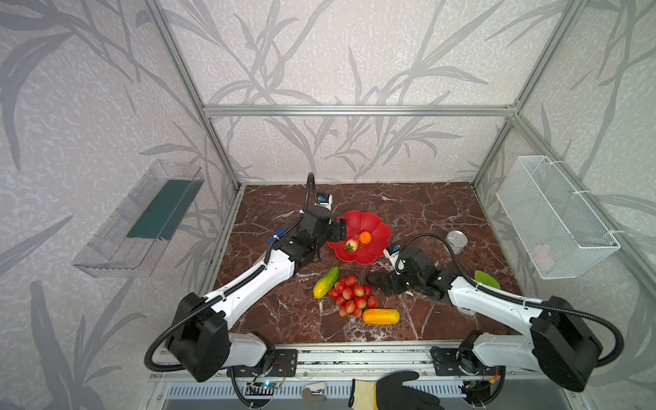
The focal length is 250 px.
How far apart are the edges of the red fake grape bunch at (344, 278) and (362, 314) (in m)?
0.129
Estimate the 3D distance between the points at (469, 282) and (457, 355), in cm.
32.5
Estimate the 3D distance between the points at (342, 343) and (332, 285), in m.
0.182
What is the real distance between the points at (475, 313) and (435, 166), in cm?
66.6
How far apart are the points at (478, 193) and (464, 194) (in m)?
0.120
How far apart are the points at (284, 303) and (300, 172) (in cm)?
62.0
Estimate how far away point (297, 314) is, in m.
0.851
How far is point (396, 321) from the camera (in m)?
0.809
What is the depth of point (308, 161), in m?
1.180
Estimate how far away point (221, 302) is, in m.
0.439
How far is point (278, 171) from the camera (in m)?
1.222
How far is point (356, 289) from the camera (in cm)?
81.6
